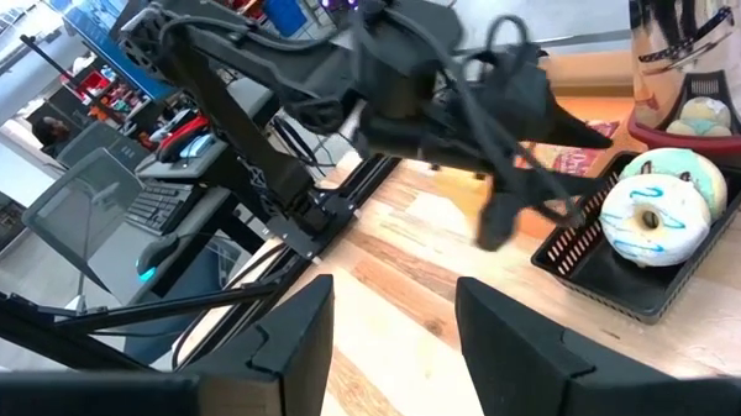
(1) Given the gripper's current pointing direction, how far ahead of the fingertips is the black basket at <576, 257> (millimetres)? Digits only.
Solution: 275
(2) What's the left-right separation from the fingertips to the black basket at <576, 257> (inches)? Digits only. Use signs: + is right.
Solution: 8.3
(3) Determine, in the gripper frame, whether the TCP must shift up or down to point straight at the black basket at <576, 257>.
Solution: down
